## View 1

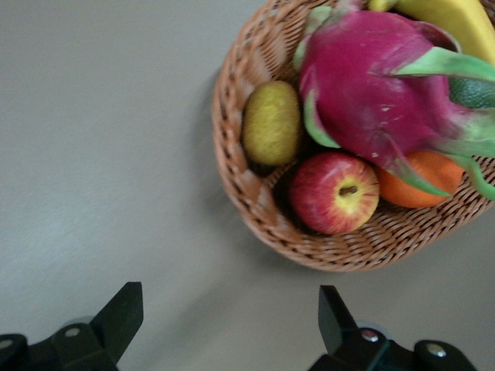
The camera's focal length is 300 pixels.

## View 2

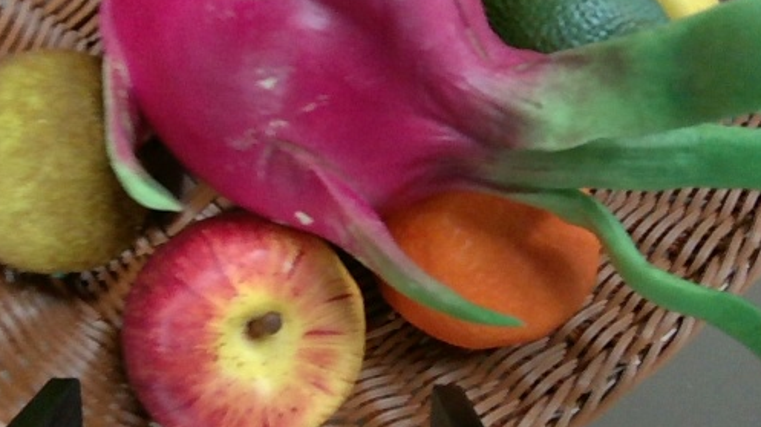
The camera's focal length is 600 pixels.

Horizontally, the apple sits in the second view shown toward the left.
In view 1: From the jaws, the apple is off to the right as seen in the photo.
